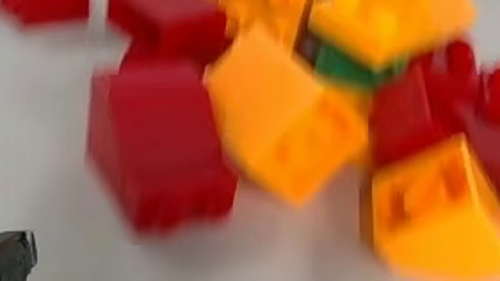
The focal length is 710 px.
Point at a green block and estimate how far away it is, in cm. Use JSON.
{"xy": [335, 64], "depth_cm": 22.5}
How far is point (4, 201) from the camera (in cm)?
18.4
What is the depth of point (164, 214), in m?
0.182
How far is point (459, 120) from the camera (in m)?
0.218
